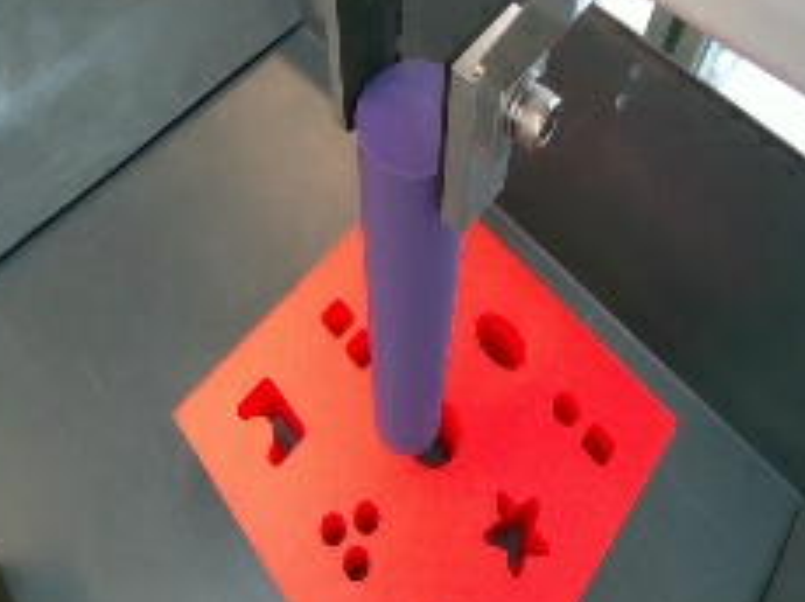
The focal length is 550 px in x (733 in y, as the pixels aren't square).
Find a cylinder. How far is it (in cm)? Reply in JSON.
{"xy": [411, 271], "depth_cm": 16.7}
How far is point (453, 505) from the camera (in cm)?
32.4
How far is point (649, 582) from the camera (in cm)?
35.4
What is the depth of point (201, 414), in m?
0.34
